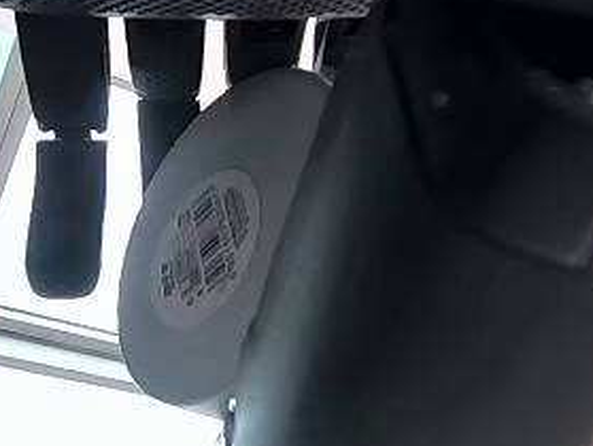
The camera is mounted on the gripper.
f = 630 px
Operator: From the camera, how far is the point at (x=290, y=370) (mm)?
Robot: 64 millimeters.
Operator: Camera-to-point at (x=496, y=149) range (mm)?
Robot: 49 millimeters.
Operator: How far is the point at (x=239, y=151) from me, looking through this camera (mm)?
Robot: 117 millimeters.
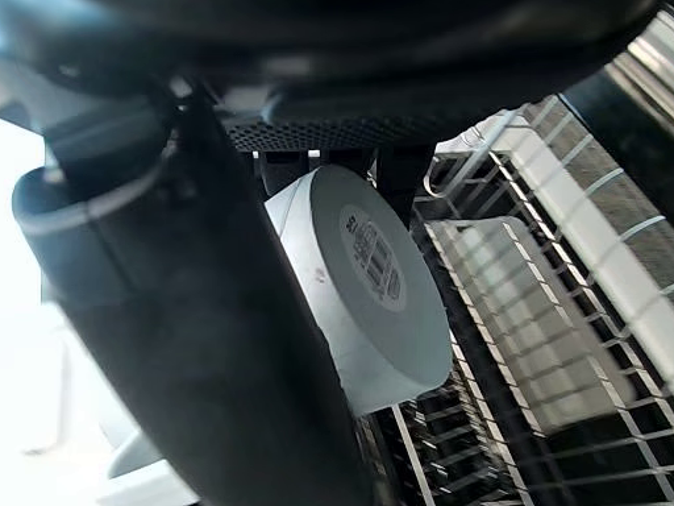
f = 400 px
Operator: From the camera, how far is the point at (x=598, y=25) (mm)?
Robot: 49 millimeters.
Operator: Camera-to-point at (x=453, y=116) range (mm)?
Robot: 64 millimeters.
Operator: How far is the point at (x=250, y=465) from me, looking through this camera (mm)?
Robot: 58 millimeters.
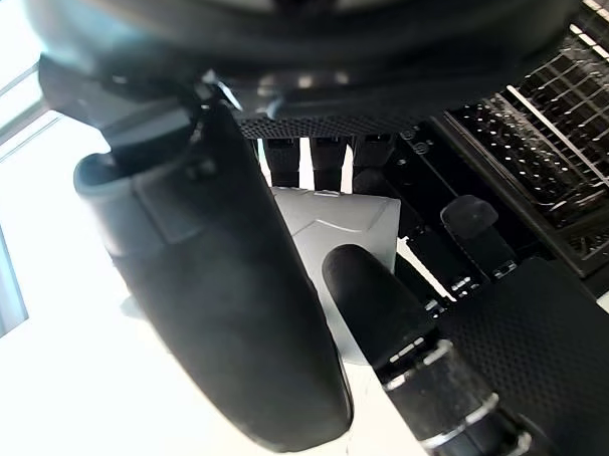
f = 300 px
Operator: From the camera, how far is the point at (x=554, y=125) (mm)?
Robot: 366 millimeters.
Operator: Camera-to-point at (x=506, y=39) range (mm)?
Robot: 46 millimeters.
Operator: How far is the point at (x=432, y=360) from me, looking through this camera (mm)?
Robot: 80 millimeters.
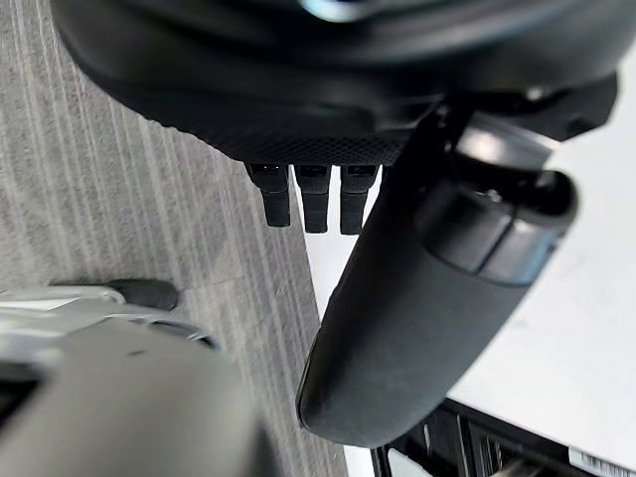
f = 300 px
Operator: From the camera, how far is the point at (x=109, y=204) (mm)?
Robot: 524 millimeters.
Operator: Camera-to-point at (x=106, y=418) range (mm)?
Robot: 156 millimeters.
Operator: How far is the point at (x=604, y=451) from me, looking through this camera (mm)?
Robot: 255 millimeters.
